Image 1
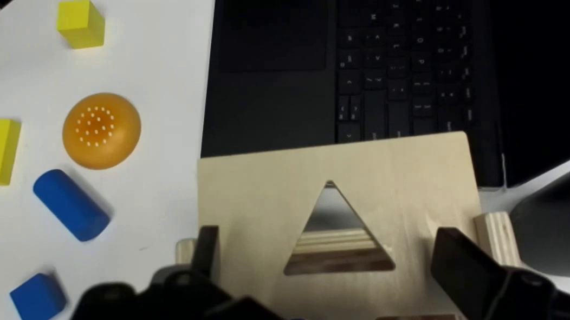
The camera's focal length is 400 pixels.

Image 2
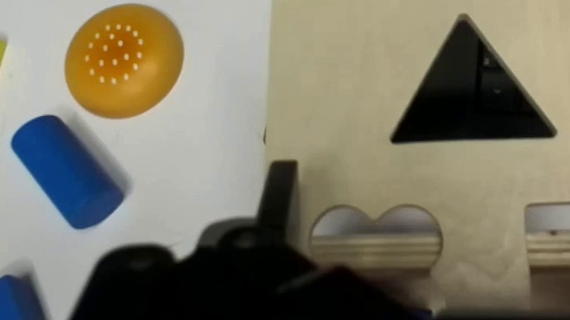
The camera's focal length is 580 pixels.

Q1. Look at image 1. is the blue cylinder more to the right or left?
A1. left

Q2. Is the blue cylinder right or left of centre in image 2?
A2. left

